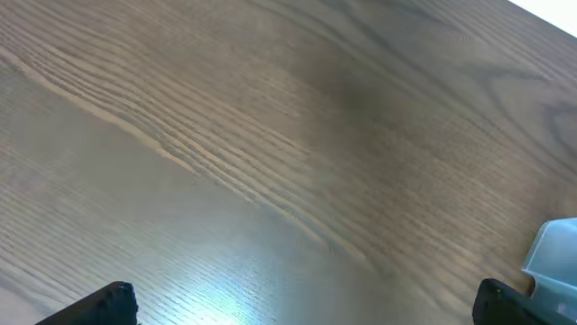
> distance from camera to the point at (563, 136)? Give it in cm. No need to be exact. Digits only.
39
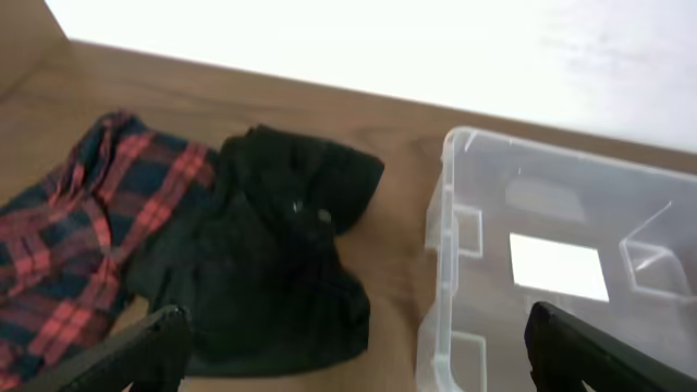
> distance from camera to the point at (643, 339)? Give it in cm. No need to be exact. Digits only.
41
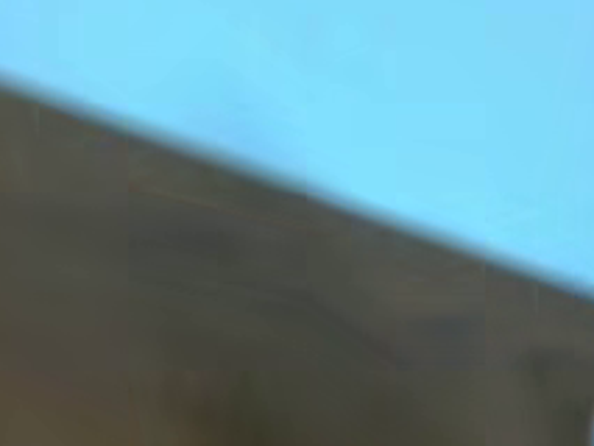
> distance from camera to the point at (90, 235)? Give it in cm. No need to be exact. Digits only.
79
